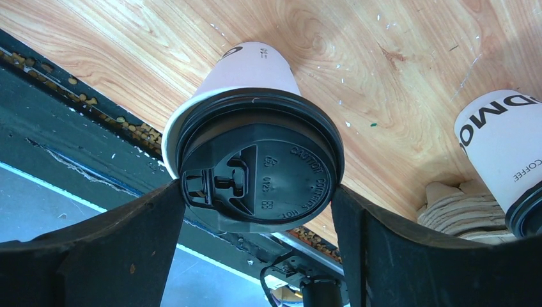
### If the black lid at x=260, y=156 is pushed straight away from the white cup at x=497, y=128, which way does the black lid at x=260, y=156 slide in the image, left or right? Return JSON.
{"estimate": "left"}

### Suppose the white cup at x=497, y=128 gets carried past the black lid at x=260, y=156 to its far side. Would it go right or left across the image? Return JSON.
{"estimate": "left"}

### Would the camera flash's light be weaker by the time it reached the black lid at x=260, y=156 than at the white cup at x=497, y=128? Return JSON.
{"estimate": "no"}

